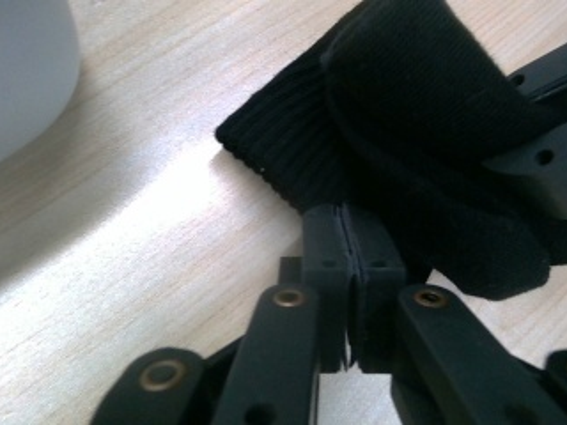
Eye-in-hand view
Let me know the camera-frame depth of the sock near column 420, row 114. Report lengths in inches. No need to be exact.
3
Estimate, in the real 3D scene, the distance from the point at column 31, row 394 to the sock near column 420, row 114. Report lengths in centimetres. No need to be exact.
11
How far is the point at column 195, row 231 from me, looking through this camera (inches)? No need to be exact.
4
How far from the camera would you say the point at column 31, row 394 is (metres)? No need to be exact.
0.10
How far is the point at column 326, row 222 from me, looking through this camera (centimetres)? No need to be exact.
9
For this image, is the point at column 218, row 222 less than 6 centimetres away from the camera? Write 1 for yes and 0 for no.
0
